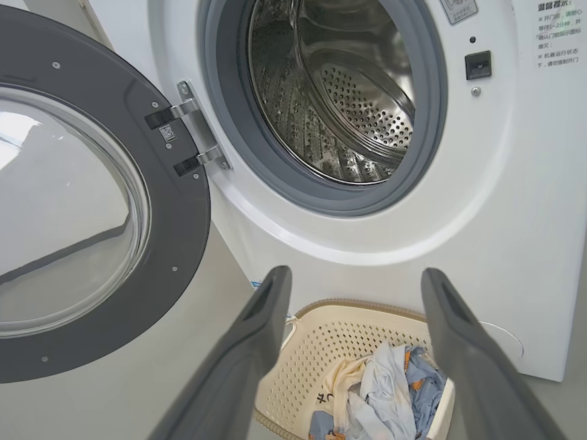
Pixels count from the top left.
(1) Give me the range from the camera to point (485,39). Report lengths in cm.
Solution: 25.3 cm
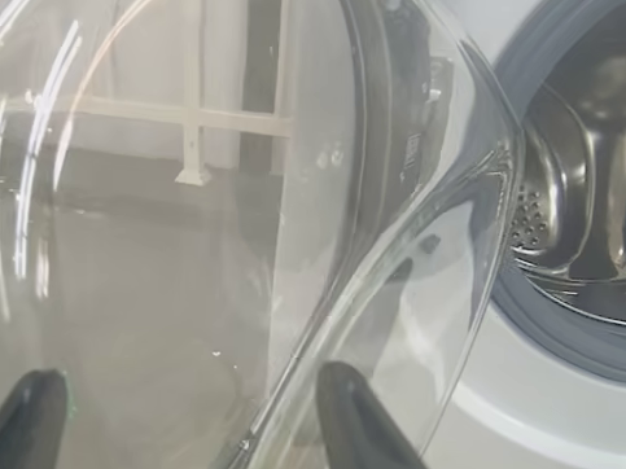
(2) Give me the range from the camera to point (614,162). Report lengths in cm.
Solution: 77.1 cm
